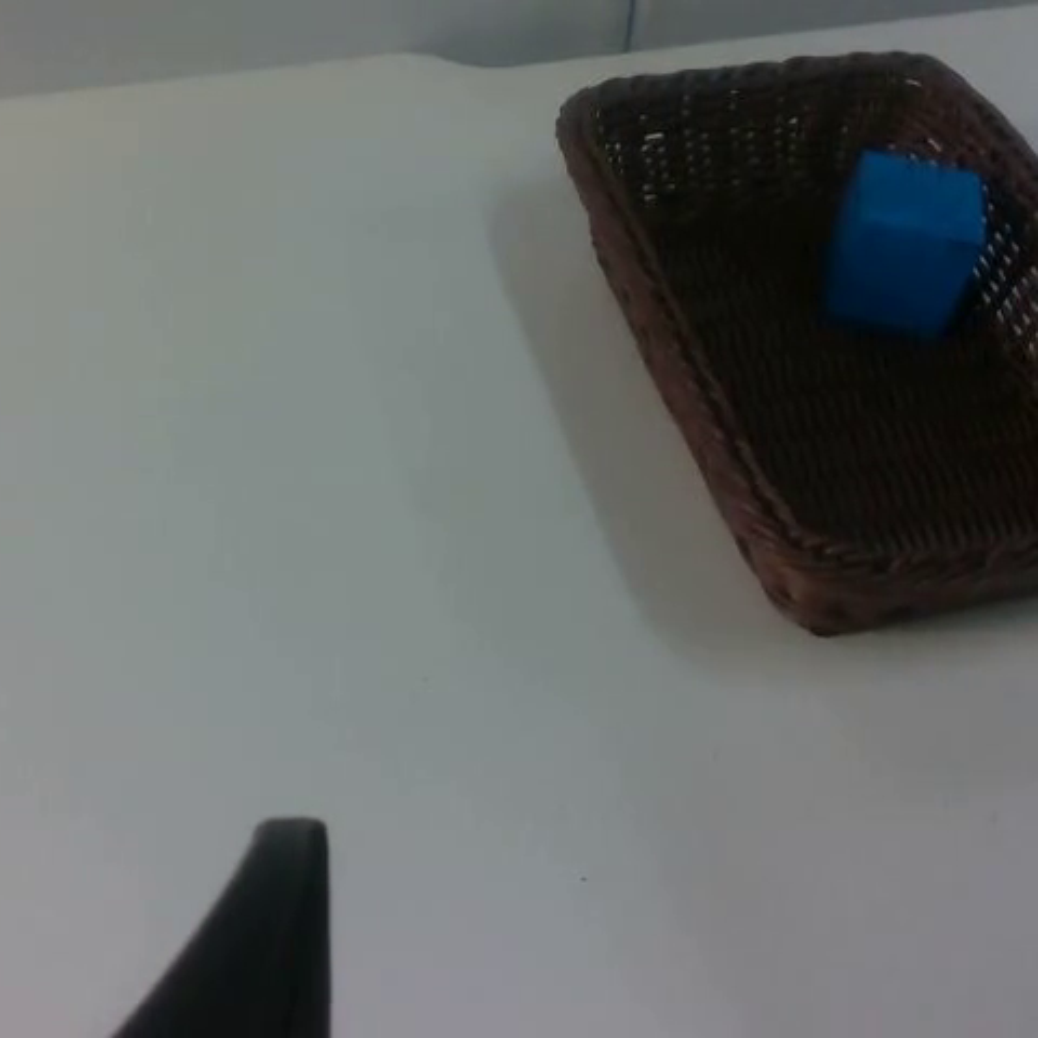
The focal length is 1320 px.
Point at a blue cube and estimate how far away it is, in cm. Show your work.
Pixel: (907, 241)
Edges: (890, 329), (924, 161)
Size in pixels = √((924 − 890)² + (329 − 161)²) = 171 px
Real size ≈ 6.9 cm
Depth = focal length × real size / size in pixels = 1320 × 6.9 / 171 = 53.3 cm
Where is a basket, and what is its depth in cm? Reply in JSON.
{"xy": [671, 349], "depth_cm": 48.6}
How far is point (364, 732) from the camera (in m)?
0.46
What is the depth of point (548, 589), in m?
0.50
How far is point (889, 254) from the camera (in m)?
0.54
